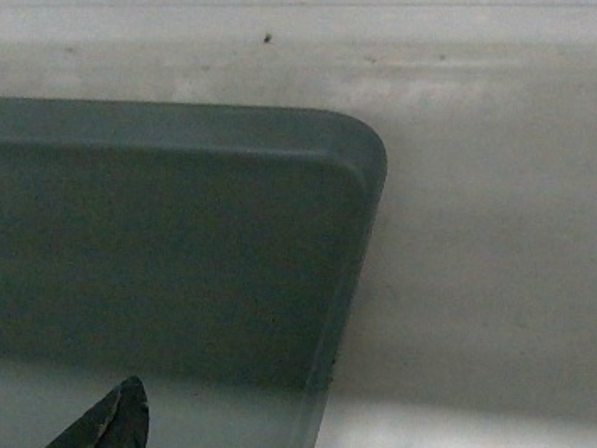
Does the camera see the spot at [107, 88] from a shorter distance than the spot at [528, 158]? Return a boolean.
False
For the spot at [97, 0] and the spot at [389, 245], whose distance to the camera is larger?
The spot at [97, 0].
How far away does the spot at [491, 222] sit from the point where this was shot? Roughly is fine. Spell it out.
Two hundred forty-eight millimetres.
the spot at [361, 259] further than 100 millimetres from cam
Return a boolean.
True
Is it more than 200 millimetres from the camera to the spot at [562, 185]? Return a boolean.
True
Quick check: how far is the spot at [107, 88] from the spot at [389, 245]? Roughly is fine. Spell it out.
Two hundred two millimetres.
